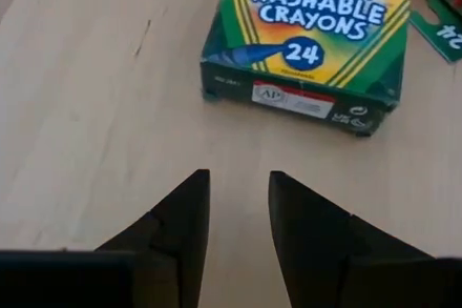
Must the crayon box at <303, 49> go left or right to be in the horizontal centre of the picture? left
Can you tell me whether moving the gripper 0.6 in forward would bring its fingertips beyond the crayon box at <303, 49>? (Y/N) N
